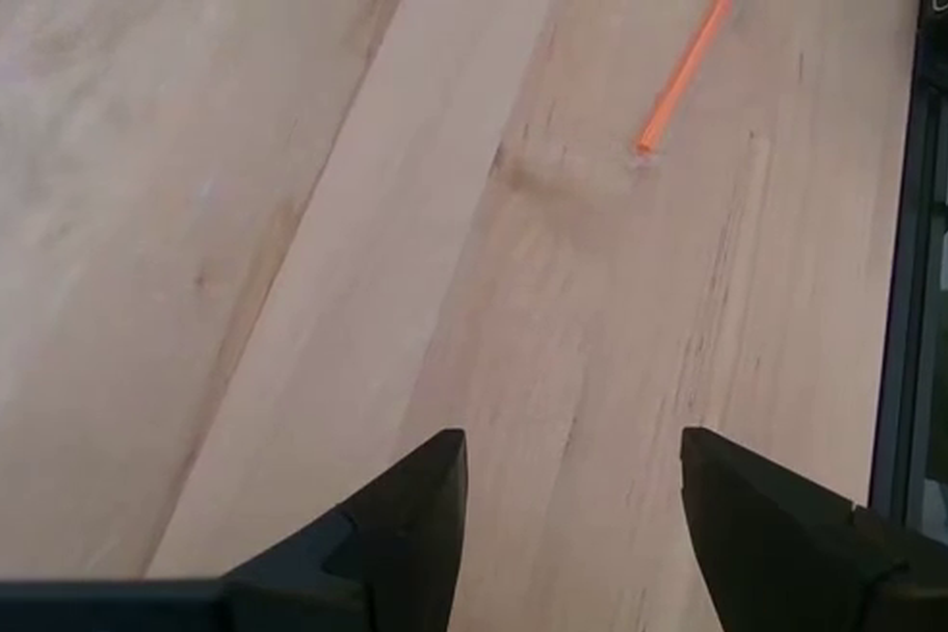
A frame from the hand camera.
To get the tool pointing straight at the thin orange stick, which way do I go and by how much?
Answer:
1.6in right and 2.5in up, then it's aligned.
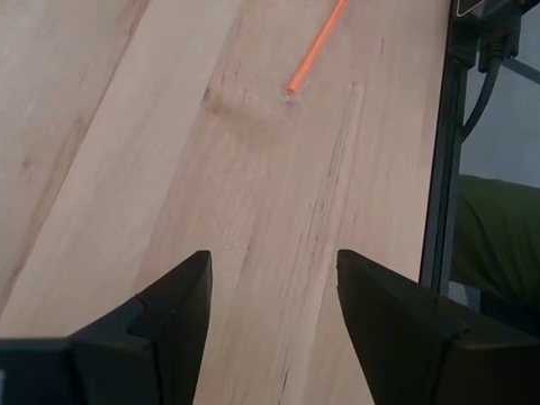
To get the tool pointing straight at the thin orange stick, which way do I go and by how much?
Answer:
0.8in right and 1.9in up, then it's aligned.
